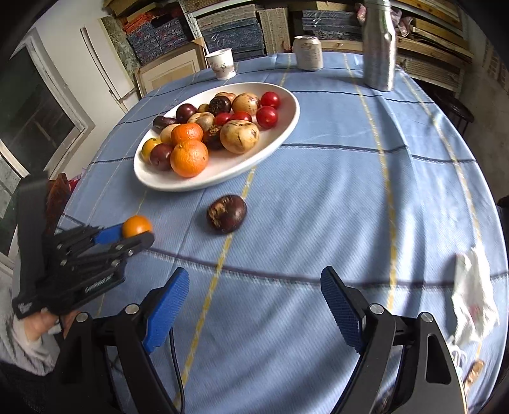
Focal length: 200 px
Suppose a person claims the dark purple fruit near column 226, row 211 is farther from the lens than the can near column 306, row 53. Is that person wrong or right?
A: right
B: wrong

B

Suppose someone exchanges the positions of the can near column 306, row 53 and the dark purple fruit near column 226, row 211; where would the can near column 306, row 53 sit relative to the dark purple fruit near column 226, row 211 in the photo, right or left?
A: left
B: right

A

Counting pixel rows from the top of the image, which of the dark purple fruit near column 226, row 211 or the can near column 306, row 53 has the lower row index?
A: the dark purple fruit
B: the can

B

